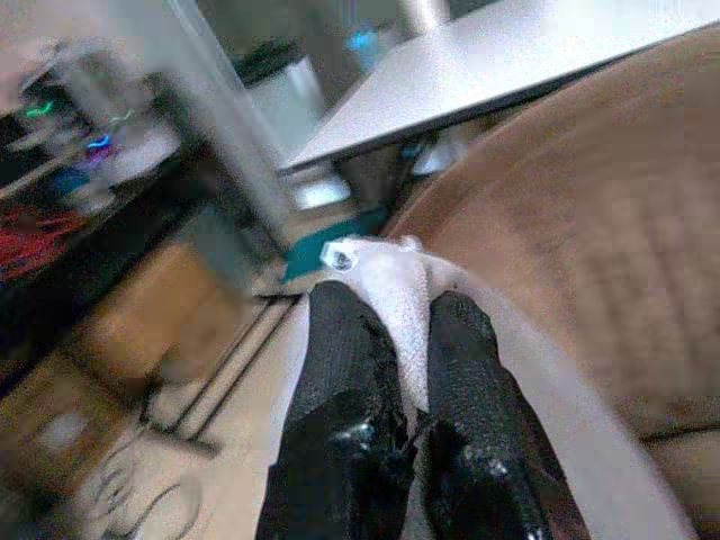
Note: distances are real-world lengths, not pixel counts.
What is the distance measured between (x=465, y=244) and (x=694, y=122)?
21.3 cm

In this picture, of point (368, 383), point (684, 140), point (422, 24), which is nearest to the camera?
point (368, 383)

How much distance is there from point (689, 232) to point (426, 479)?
427mm

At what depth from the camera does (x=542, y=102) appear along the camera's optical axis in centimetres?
46.7

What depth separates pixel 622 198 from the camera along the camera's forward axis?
403 millimetres

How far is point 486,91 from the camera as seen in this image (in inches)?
23.09

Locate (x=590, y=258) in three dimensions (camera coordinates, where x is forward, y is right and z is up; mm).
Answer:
(415, 207, 7)

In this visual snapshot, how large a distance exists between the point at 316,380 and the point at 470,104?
1.899 feet

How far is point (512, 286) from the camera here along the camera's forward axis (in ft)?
1.401

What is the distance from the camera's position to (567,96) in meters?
0.449

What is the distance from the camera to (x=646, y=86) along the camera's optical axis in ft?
1.338

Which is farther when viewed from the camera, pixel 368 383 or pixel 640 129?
pixel 640 129

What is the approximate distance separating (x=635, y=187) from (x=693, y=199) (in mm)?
45

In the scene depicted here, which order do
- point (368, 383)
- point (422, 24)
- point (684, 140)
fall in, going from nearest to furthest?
point (368, 383)
point (684, 140)
point (422, 24)

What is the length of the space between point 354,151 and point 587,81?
33.8 cm

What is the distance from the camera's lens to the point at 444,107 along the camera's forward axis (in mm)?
615

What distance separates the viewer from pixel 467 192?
17.67 inches

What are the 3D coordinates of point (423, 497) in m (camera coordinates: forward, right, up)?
(0.066, 0.009, -0.034)

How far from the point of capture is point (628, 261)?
40.8 centimetres

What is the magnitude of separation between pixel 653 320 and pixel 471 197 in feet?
0.645

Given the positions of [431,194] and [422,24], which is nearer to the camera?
[431,194]

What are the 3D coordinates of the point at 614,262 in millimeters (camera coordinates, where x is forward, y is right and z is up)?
(411, 227, 3)

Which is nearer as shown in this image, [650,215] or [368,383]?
[368,383]
